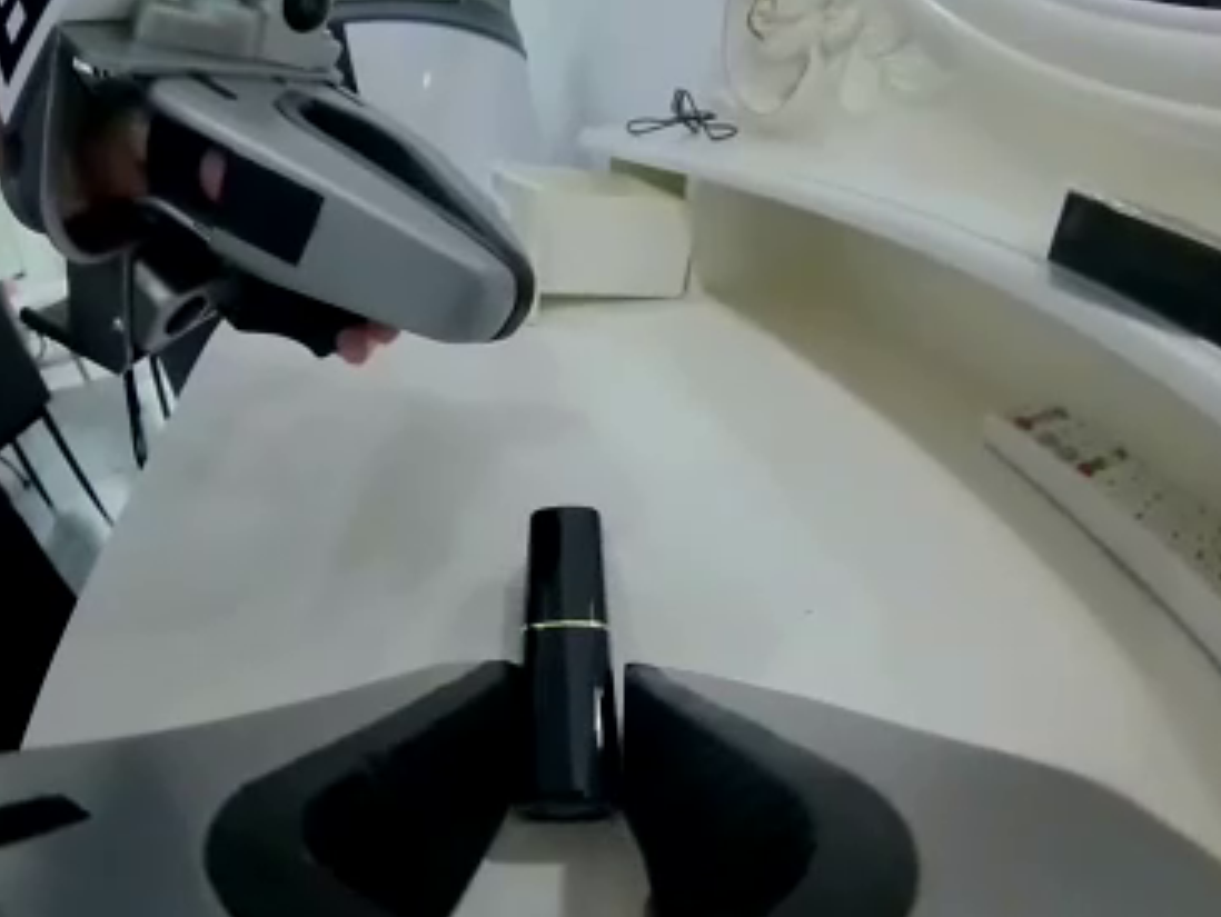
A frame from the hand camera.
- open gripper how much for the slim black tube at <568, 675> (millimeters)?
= 18
